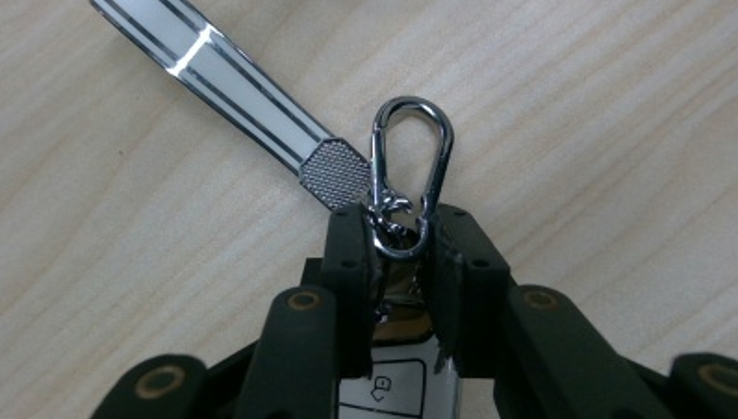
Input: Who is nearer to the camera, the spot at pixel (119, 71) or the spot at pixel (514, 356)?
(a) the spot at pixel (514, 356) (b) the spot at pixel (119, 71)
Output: a
